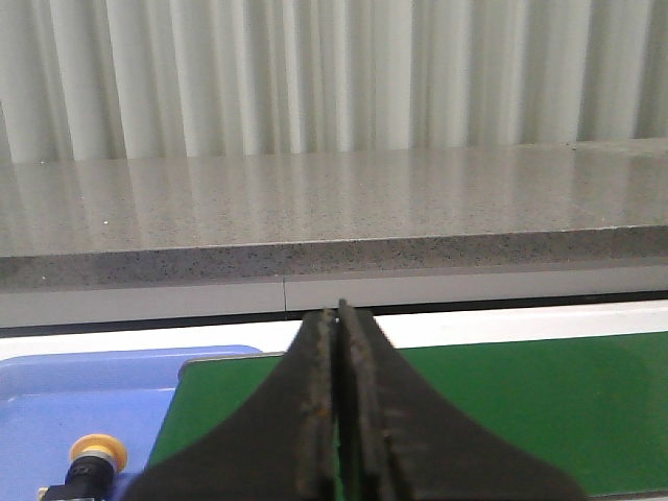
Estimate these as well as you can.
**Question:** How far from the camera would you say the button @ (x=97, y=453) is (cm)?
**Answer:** 35.2 centimeters

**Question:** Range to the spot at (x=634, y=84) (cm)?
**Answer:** 104.2 centimeters

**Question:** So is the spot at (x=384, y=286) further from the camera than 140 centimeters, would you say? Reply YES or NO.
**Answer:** NO

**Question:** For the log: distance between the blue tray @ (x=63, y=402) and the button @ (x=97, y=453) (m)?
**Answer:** 0.134 meters

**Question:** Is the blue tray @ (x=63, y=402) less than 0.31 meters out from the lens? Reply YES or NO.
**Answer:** NO

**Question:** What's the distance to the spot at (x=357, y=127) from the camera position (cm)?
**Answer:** 110.3 centimeters

